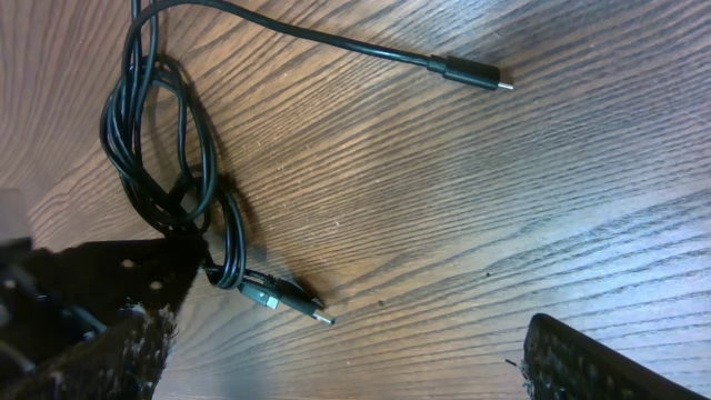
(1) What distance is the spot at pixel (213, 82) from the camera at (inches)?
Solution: It's about 8.6 inches away.
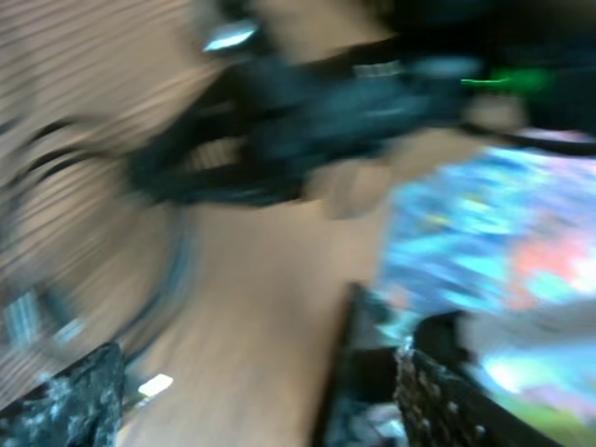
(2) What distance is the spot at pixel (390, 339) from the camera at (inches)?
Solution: It's about 22.6 inches away.
